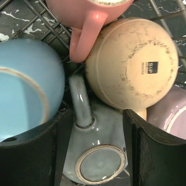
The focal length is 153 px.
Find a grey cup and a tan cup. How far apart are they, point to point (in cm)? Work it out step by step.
Grey cup: at (98, 162), depth ≈ 15.3 cm
Tan cup: at (132, 62), depth ≈ 13.2 cm
Difference in the image plane ≈ 10.2 cm
Depth difference = 15.3 − 13.2 = 2.1 cm
Distance = √(difference in the image plane² + depth difference²) = √(10.2² + 2.1²) = 10.4 cm
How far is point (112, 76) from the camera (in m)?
0.137
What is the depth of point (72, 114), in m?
0.153
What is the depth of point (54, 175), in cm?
9.2
